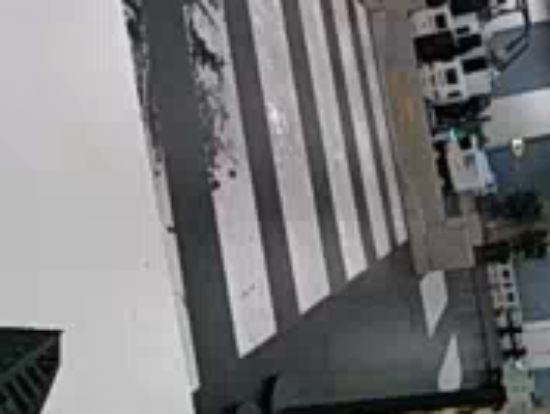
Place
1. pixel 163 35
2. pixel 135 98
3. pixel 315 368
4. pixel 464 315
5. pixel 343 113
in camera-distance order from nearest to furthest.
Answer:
pixel 135 98, pixel 163 35, pixel 315 368, pixel 343 113, pixel 464 315

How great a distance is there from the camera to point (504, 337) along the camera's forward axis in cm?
1474.4

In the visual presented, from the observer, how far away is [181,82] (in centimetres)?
242.1

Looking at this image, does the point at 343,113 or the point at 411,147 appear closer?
the point at 343,113

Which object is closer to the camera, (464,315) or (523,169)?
(464,315)

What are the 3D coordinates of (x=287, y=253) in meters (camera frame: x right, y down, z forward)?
(0.062, 0.212, 3.196)

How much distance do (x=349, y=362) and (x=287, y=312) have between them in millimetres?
940

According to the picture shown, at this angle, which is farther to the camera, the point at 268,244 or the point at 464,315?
the point at 464,315

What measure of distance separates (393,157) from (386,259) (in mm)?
1359

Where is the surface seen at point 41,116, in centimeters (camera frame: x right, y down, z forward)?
(-16.4, -6.5, 48.2)

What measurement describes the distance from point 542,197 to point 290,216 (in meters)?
12.578

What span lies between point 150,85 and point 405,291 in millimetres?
4114

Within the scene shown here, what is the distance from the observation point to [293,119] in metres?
3.588

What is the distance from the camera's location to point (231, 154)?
2.731 meters

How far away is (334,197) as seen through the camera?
4.120 metres

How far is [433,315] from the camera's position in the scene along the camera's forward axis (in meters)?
7.029

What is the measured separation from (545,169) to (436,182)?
7.965 m

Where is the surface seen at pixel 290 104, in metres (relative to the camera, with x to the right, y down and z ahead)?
(0.086, -0.555, 3.596)

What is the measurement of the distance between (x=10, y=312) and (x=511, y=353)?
1552.7cm

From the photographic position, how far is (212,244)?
246.4 cm

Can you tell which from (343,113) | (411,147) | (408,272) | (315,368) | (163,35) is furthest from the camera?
(411,147)

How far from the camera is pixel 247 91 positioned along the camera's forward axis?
118.76 inches

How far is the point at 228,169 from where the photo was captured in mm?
2688
